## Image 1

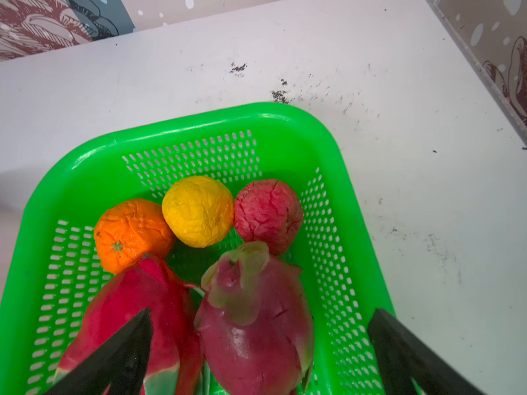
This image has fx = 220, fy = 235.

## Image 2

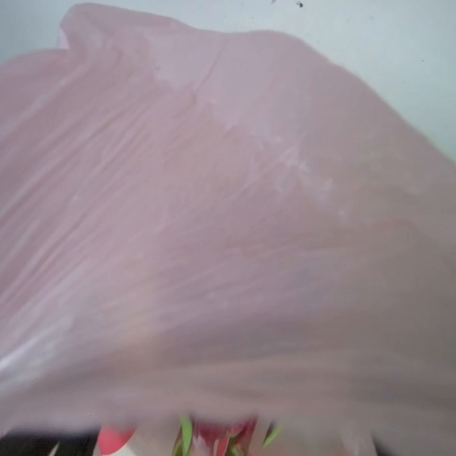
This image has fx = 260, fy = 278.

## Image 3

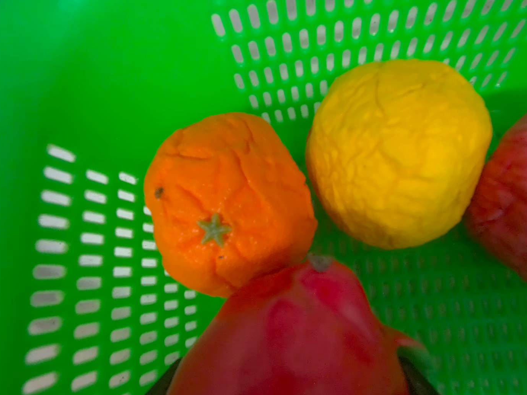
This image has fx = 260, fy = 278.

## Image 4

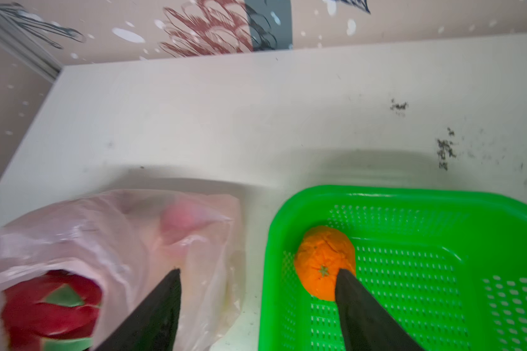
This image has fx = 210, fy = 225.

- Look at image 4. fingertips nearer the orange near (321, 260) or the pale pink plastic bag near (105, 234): The orange
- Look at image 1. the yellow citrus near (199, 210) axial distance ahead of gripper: 112 mm
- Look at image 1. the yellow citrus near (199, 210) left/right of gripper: Left
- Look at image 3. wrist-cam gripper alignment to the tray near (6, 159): Left 80 mm and up 70 mm
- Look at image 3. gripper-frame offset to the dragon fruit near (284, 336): Left 1 mm, up 36 mm and back 17 mm
